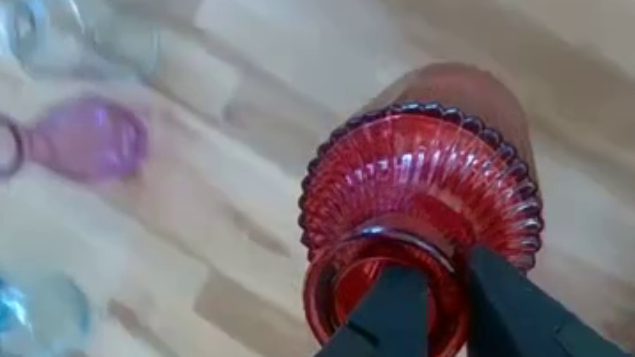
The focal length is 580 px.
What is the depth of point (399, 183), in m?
0.121
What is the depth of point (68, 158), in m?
0.366
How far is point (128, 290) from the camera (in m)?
0.449
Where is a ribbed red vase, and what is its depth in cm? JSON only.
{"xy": [421, 182], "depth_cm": 12.0}
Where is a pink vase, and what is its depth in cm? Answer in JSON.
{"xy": [86, 141], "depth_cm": 37.2}
